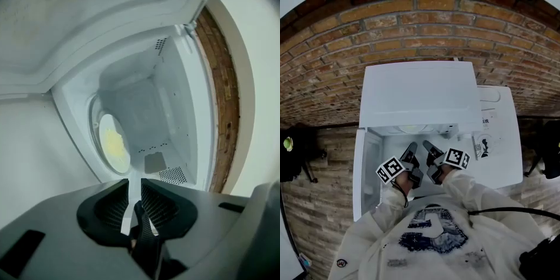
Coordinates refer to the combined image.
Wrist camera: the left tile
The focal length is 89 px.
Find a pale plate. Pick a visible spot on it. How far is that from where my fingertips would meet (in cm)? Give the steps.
Where the fingertips would meet: pixel (140, 175), depth ≈ 11.0 cm
Pale plate: pixel (103, 125), depth ≈ 19.4 cm
Forward = object depth - fingertip depth = 19.4 - 11.0 = 8.4 cm
Right of the fingertips ≈ -7.9 cm
Down from the fingertips ≈ -7.5 cm
Total distance = √(forward² + right² + down²) = √(8.4² + (-7.9)² + (-7.5)²) = 13.8 cm
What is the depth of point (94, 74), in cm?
12.9
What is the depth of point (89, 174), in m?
0.166
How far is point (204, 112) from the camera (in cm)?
10.4
